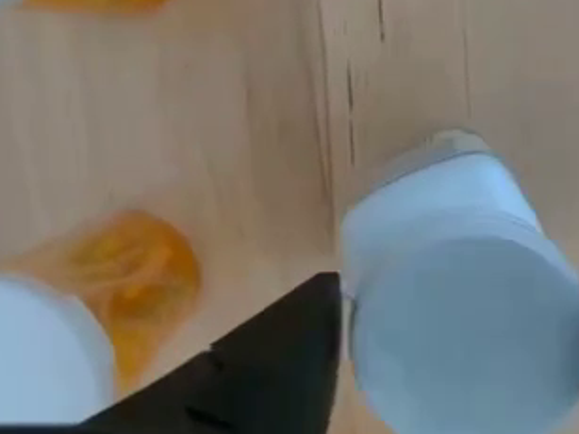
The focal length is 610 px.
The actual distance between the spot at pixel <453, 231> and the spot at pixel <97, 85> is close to 13 cm.
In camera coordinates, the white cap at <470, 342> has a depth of 9 cm.
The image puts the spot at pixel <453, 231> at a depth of 9 cm.
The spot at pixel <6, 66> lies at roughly 19 cm from the camera.
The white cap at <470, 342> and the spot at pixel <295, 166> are 10 cm apart.
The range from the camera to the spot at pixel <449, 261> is 9 cm.
